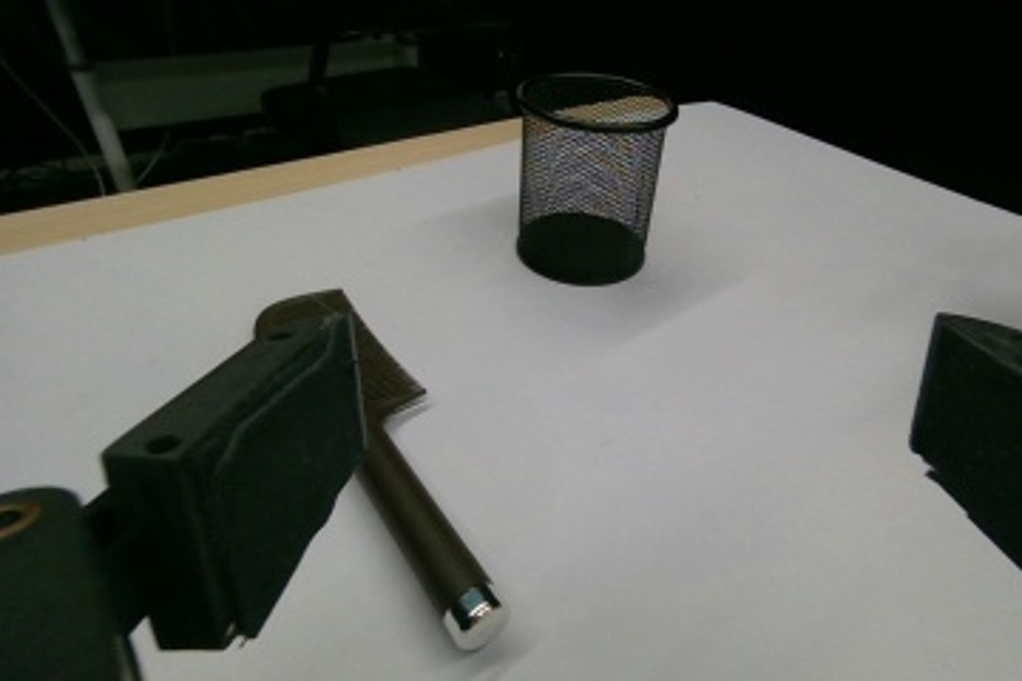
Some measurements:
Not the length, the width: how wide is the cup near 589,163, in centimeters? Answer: approximately 7.8 cm
